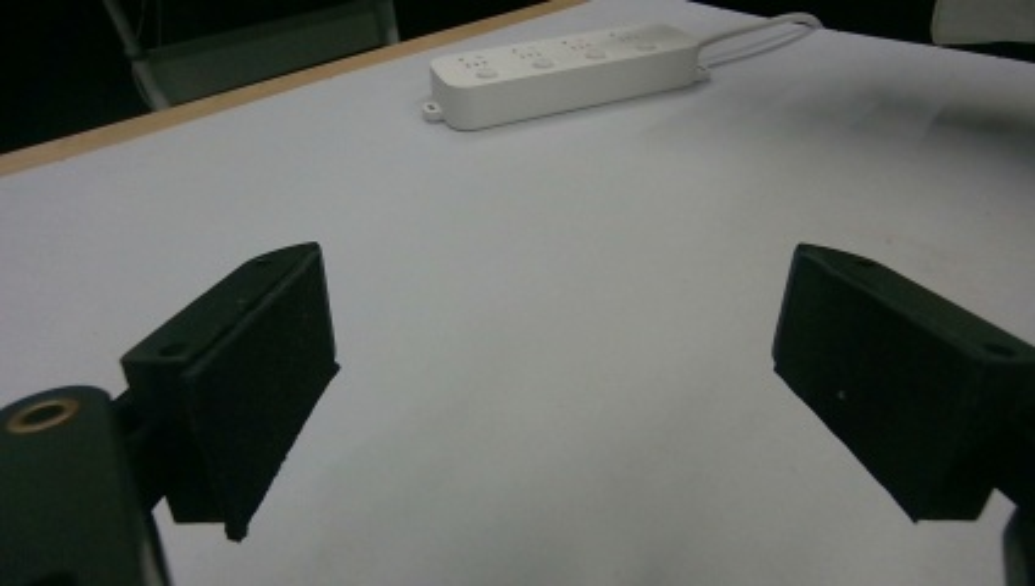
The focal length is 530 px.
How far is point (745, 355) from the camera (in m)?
0.209
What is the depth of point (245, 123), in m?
0.402
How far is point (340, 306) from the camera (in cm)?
24.2
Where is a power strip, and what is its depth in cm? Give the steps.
Location: (540, 79)
Opposite edges: (433, 97), (698, 53)
Span in the image = √((698 - 433)² + (97 - 53)²) = 269 px
True span ≈ 20.1 cm
Distance from the camera = focal length × true span / span in the image = 530 × 20.1 / 269 = 39.6 cm
